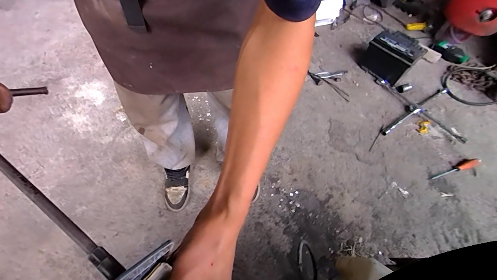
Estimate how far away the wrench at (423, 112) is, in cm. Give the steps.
Edges: (380, 131), (467, 139)
Physical span across the line of sight ≈ 44.7 cm
Apparent span = √((467 − 380)² + (139 − 131)²) = 87 px
Focal length ≈ 220 px
Depth = focal length × physical span ÷ apparent span = 220 × 44.7 ÷ 87 = 113.0 cm
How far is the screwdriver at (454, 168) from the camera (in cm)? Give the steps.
Edges: (429, 177), (480, 162)
Physical span across the line of sight ≈ 23.1 cm
Apparent span = √((480 − 429)² + (177 − 162)²) = 53 px
Depth = focal length × physical span ÷ apparent span = 220 × 23.1 ÷ 53 = 95.9 cm
